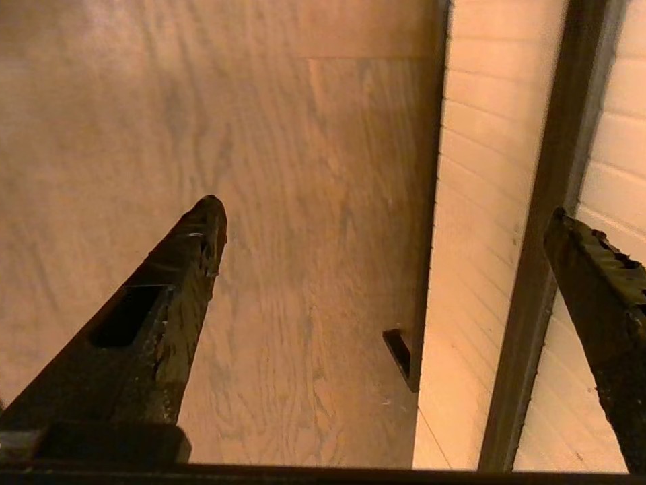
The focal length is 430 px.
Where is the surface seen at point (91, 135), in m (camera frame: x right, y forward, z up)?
(-0.197, 0.382, 0.091)

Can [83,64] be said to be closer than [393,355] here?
Yes

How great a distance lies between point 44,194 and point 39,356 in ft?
0.580

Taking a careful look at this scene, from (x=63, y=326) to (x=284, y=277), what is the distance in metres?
0.227

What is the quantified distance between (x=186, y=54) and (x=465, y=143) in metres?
0.240

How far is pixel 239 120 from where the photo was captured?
1.314 ft

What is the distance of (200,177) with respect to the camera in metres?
0.417

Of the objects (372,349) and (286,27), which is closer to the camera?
(286,27)

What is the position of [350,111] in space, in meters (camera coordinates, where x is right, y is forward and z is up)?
(0.027, 0.416, 0.125)

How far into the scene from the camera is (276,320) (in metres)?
0.509

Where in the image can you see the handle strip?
[548, 223]

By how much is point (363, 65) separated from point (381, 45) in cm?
2.3

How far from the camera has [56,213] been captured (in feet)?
1.325

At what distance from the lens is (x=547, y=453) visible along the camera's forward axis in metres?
0.240

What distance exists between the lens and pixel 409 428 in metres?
0.647

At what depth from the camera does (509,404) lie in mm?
260

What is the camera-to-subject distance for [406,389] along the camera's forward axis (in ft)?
2.003
